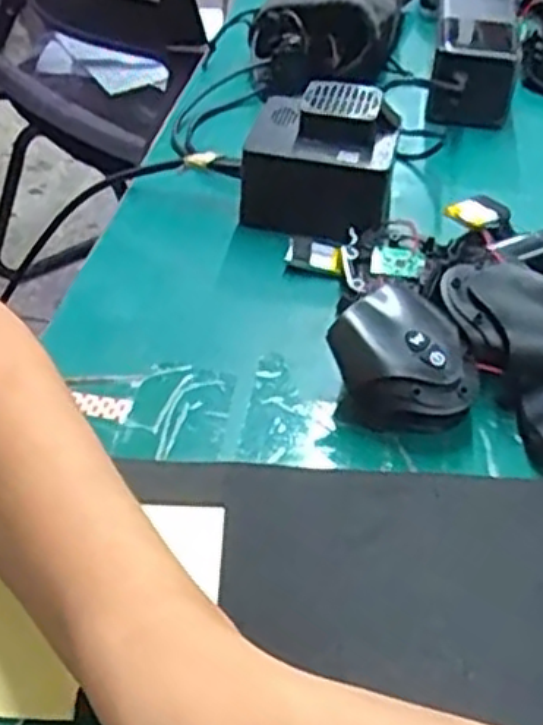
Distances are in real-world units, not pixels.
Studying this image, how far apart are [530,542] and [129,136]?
99.9cm

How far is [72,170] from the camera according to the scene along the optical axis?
1.845 metres

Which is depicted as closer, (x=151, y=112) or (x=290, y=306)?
(x=290, y=306)

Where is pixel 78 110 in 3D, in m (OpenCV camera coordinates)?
(-0.268, -0.348, 1.235)

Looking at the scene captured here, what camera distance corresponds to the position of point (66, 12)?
4.022 ft

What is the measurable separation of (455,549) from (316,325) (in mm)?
143

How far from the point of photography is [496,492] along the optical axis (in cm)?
34.2

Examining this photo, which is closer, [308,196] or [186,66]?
[308,196]

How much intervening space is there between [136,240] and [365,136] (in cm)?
13.1

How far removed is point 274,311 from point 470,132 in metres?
0.242

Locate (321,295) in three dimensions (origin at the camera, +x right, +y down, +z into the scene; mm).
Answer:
(24, -33, 441)

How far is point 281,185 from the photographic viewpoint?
1.546 ft

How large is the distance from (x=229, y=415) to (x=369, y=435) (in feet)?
0.193

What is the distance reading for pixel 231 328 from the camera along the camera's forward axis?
419mm

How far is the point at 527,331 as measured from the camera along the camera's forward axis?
37.3 cm

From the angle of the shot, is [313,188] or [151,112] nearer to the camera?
[313,188]

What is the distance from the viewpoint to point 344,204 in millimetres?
467

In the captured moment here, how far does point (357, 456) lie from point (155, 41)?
0.921 metres

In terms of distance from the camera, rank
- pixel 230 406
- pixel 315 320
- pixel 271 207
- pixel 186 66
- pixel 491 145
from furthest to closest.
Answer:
pixel 186 66 → pixel 491 145 → pixel 271 207 → pixel 315 320 → pixel 230 406

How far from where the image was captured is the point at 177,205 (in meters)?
0.507

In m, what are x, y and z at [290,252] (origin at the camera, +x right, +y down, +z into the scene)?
(0.010, -0.056, 0.456)

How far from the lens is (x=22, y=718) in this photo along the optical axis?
0.264m

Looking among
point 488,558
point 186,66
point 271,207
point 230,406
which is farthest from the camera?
point 186,66
